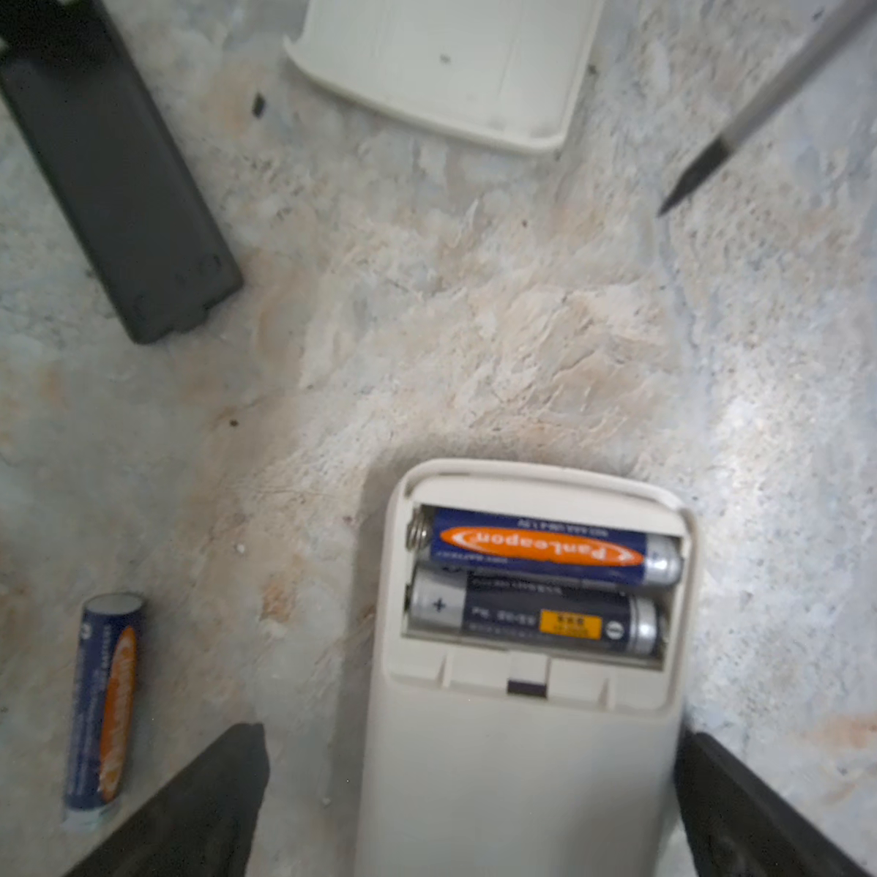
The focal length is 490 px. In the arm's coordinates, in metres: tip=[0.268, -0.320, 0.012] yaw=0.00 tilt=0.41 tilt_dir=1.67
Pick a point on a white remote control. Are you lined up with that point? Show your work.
White remote control: pixel (517, 767)
Where the gripper would land: (469, 750)
Error right in the image ~ 0.008 m
Error up in the image ~ 0.003 m
Image right, in the arm's axes = (cos(yaw), sin(yaw)) = (cos(0.00), sin(0.00)) = (1.000, 0.000)
Image up, in the arm's axes = (-sin(yaw), cos(yaw)) = (0.000, 1.000)
Move = error right * image right + error up * image up = 0.008 * (1.000, 0.000) + 0.003 * (0.000, 1.000) = (0.008, 0.003) m
New position = tip + move = (0.268, -0.320) + (0.008, 0.003) = (0.276, -0.317) m
Length of the move = sqrt(0.008**2 + 0.003**2) = 0.009 m
Lined up (within 0.02 m)? 0.009 < 0.02, so yes
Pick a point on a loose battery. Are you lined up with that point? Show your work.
Loose battery: pixel (104, 708)
Where the gripper would land: (469, 750)
Error right in the image ~ -0.070 m
Error up in the image ~ 0.009 m
Image right, in the arm's axes = (cos(yaw), sin(yaw)) = (cos(0.00), sin(0.00)) = (1.000, 0.000)
Image up, in the arm's axes = (-sin(yaw), cos(yaw)) = (0.000, 1.000)
Move = error right * image right + error up * image up = -0.070 * (1.000, 0.000) + 0.009 * (0.000, 1.000) = (-0.070, 0.009) m
New position = tip + move = (0.268, -0.320) + (-0.070, 0.009) = (0.198, -0.311) m
Length of the move = sqrt((-0.070)**2 + 0.009**2) = 0.071 m
Lined up (within 0.02 m)? 0.071 >= 0.02, so no
